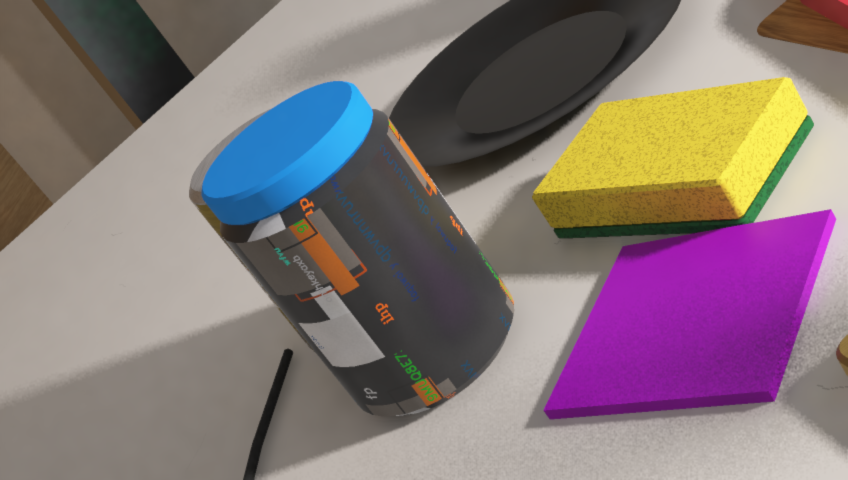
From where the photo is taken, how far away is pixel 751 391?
0.470 metres

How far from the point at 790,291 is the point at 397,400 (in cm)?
17.6

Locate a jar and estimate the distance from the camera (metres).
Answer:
(360, 250), 0.541 metres

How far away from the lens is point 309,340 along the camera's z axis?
0.581m

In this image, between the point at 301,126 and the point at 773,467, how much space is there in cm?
23.5

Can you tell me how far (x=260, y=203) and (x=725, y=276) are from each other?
188 millimetres

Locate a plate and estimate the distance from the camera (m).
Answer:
[521, 73], 0.808 m

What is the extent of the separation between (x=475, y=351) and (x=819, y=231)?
0.498ft

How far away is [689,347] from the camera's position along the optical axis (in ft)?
1.669

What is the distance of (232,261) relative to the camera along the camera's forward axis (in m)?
0.843

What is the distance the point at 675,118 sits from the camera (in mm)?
605

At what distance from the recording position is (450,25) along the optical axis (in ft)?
3.146

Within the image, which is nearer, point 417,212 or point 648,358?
point 648,358

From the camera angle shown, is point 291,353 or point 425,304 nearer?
point 425,304

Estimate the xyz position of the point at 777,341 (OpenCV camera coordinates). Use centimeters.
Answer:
(12.8, 3.7, 48.3)

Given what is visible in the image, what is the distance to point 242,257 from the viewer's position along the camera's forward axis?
560mm

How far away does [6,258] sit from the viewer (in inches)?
44.33

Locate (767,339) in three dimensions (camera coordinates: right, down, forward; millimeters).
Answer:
(126, 36, 487)

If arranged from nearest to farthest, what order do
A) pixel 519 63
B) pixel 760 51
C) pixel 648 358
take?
pixel 648 358 < pixel 760 51 < pixel 519 63
